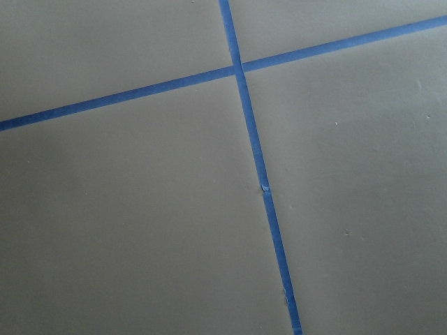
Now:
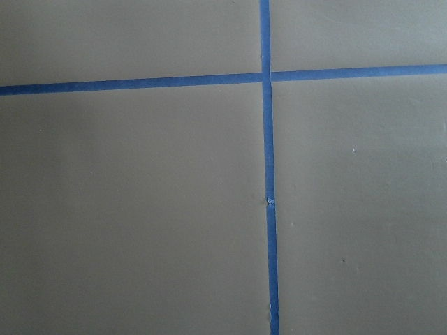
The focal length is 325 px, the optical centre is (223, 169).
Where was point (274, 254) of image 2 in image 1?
[278, 239]
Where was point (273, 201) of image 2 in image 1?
[268, 188]
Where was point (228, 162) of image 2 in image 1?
[217, 158]
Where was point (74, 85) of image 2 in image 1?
[53, 112]
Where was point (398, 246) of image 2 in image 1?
[397, 209]
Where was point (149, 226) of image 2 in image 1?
[152, 235]
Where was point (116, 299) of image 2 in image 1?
[133, 312]
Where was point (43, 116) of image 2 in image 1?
[29, 148]
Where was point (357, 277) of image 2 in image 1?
[363, 246]
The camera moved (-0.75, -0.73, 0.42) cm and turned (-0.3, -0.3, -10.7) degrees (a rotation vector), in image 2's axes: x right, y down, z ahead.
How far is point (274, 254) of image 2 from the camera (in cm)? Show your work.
Same point in image 1: (278, 239)
Lens distortion: small
Without the rotation = (278, 239) rotated by (0.3, 0.3, 10.7) degrees = (266, 246)
Shift in x = 266 - 274 = -8 px, too small to triangulate
Depth by eye ≈ 36.0 cm
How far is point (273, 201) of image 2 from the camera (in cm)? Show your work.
Same point in image 1: (268, 188)
Lens distortion: small
Without the rotation = (268, 188) rotated by (0.3, 0.3, 10.7) degrees = (266, 195)
Shift in x = 266 - 273 = -7 px, too small to triangulate
Depth by eye ≈ 35.5 cm
